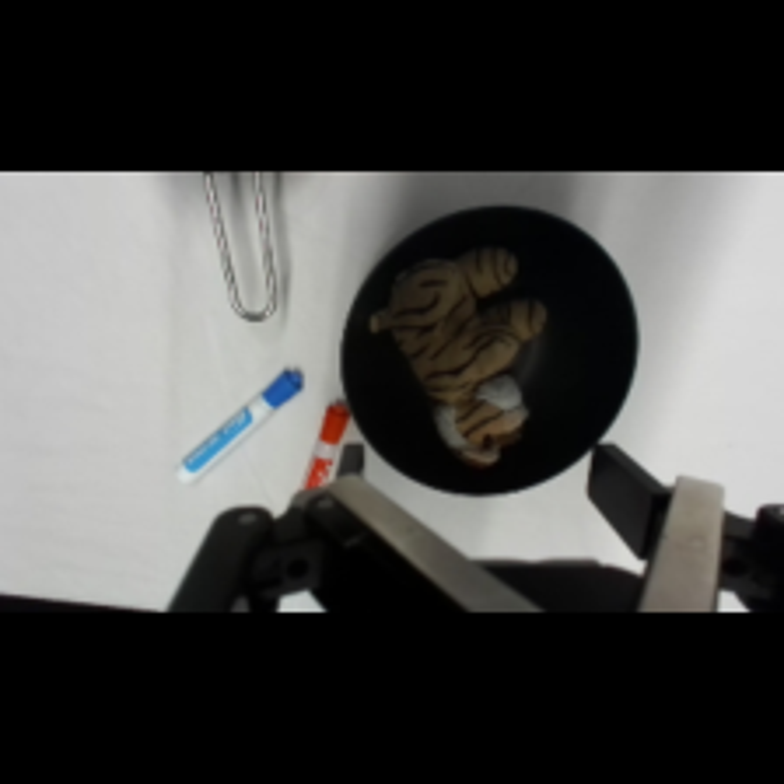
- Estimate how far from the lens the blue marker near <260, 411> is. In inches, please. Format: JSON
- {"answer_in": 12.3}
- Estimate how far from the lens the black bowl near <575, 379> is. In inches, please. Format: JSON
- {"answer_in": 11.5}
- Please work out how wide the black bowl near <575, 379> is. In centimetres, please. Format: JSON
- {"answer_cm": 17.7}
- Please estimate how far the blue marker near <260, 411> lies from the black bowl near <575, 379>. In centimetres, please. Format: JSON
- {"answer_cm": 22.6}
